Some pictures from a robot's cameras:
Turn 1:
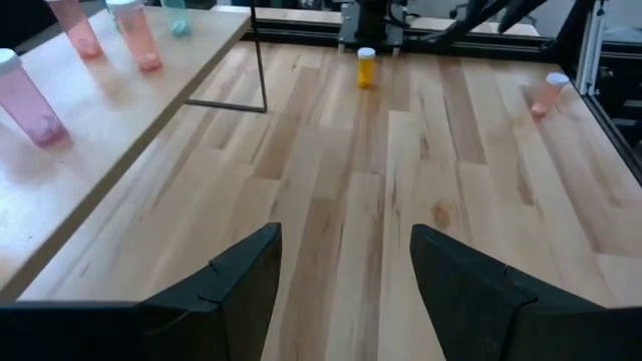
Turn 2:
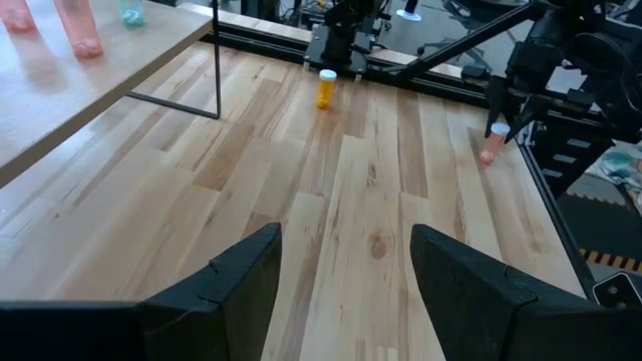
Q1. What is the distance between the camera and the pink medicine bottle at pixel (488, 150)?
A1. Maybe 525 mm.

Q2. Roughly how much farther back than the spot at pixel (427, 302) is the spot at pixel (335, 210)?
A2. My estimate is 309 mm.

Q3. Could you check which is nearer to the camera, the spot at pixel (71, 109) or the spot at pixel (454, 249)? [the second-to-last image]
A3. That would be the spot at pixel (454, 249).

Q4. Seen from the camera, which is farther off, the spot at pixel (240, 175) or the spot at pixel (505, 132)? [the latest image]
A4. It would be the spot at pixel (505, 132).

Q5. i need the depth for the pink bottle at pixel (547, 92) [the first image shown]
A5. 475 mm.

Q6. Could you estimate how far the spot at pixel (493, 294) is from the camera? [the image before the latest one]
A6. 66 mm, roughly.

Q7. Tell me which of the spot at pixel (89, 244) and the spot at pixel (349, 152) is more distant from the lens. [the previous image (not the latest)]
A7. The spot at pixel (349, 152) is more distant.

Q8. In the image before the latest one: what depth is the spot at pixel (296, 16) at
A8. The depth is 745 mm.

